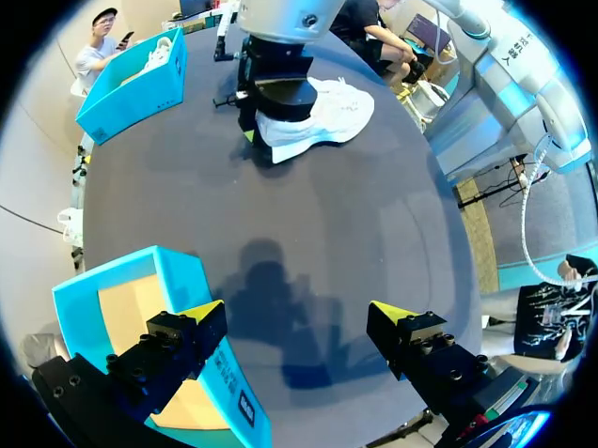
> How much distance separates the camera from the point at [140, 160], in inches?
13.1 in
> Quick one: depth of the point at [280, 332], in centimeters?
30.0 cm
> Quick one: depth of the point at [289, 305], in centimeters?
31.4 cm
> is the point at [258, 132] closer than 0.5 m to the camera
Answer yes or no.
yes
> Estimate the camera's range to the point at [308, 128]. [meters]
0.306 m
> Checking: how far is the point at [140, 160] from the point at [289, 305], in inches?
17.7 in
